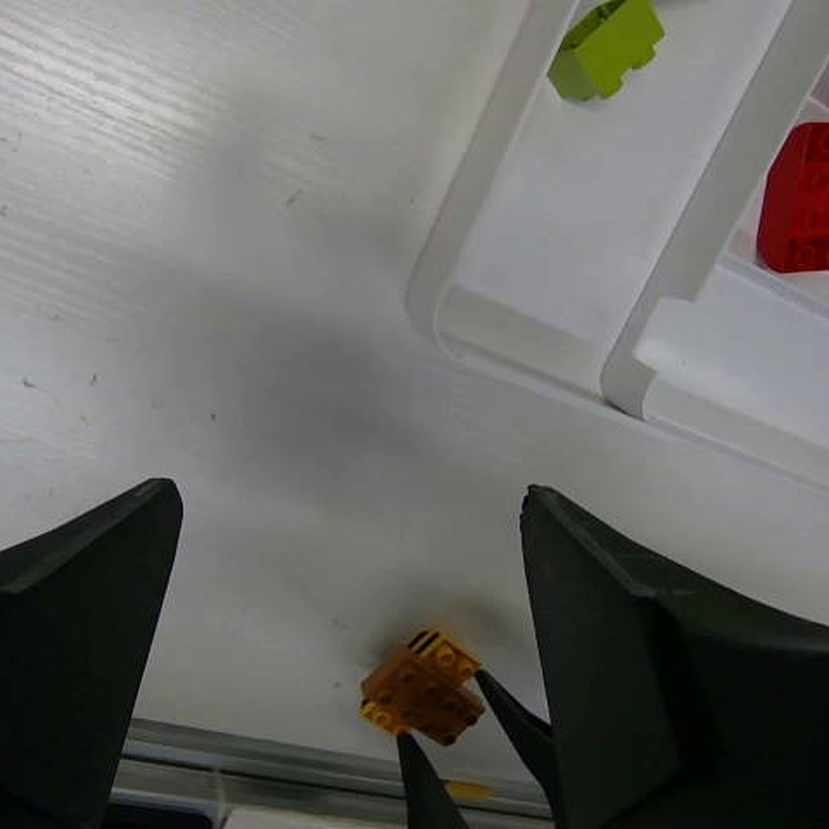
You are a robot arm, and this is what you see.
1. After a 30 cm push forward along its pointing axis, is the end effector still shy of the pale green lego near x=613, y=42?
No
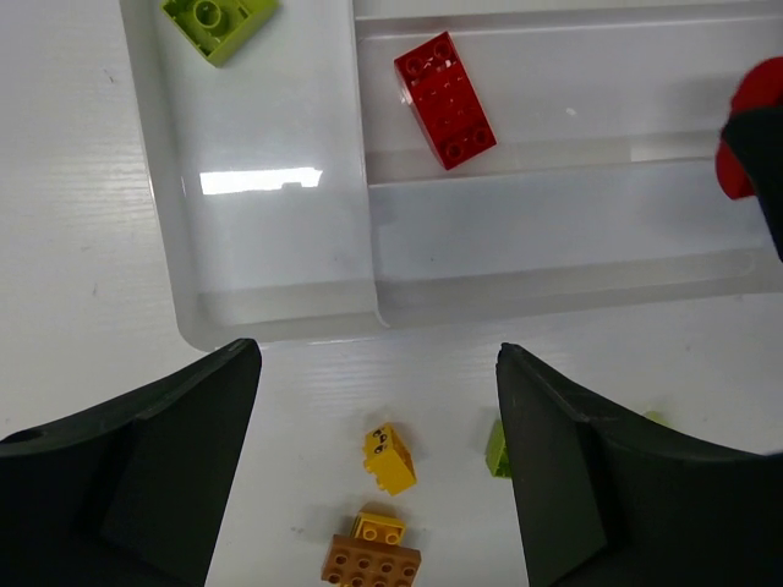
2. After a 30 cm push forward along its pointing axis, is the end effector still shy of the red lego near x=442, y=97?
No
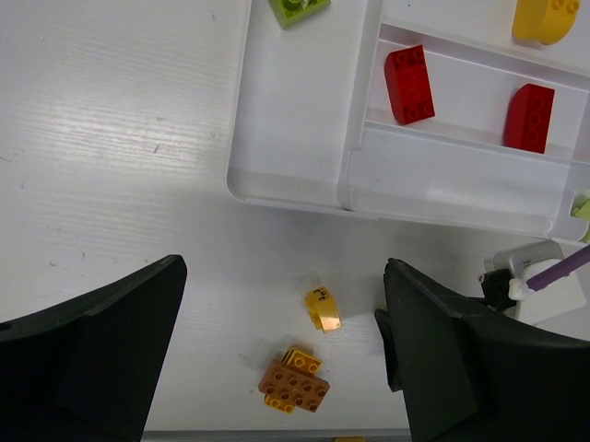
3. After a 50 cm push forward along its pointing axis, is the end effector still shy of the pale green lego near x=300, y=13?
No
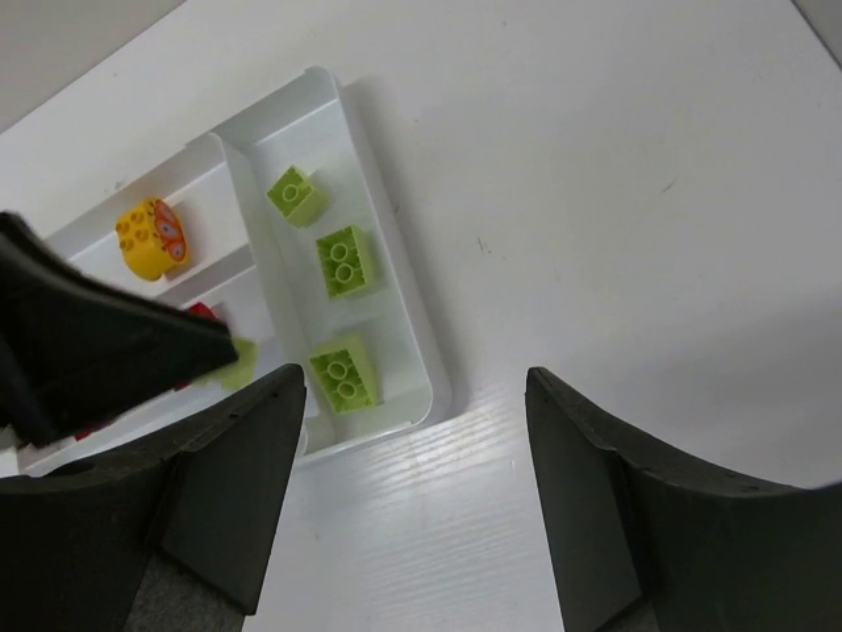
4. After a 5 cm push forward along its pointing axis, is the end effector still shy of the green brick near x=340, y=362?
Yes
